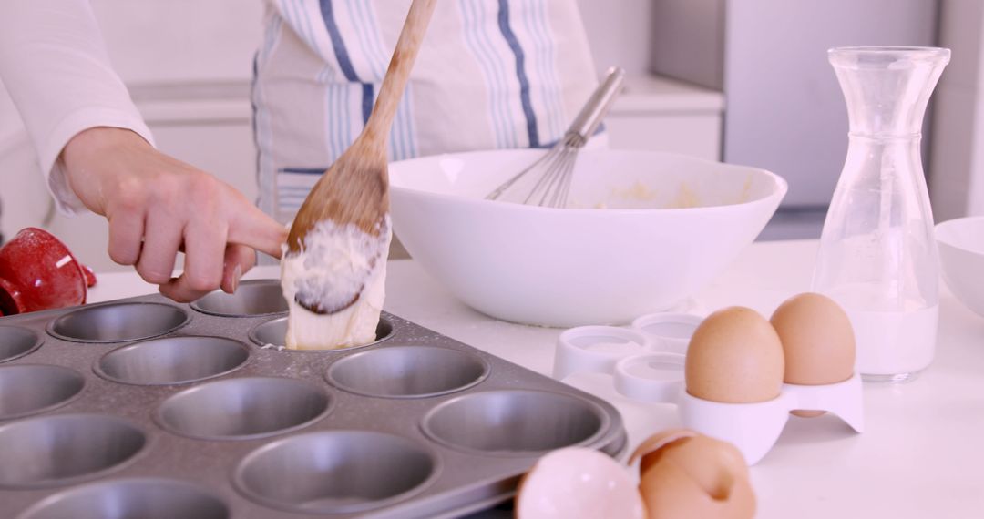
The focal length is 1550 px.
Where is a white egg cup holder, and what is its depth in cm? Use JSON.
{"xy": [662, 381], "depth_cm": 89.0}
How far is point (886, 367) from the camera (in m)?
0.951
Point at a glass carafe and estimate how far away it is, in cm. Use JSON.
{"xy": [884, 212], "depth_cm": 96.3}
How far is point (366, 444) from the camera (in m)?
0.806
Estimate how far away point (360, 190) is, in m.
0.941
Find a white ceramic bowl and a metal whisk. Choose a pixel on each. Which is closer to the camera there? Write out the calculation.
White ceramic bowl: pixel (579, 244), depth ≈ 100.5 cm
Metal whisk: pixel (562, 152), depth ≈ 120.9 cm
Comparison: 100.5 < 120.9
Closer to the camera: white ceramic bowl
